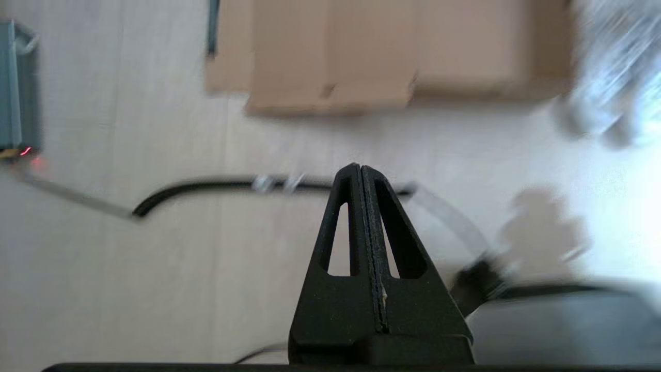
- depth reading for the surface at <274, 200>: 65 centimetres
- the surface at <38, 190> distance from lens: 61 centimetres
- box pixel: <387, 52>
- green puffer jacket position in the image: green puffer jacket not visible
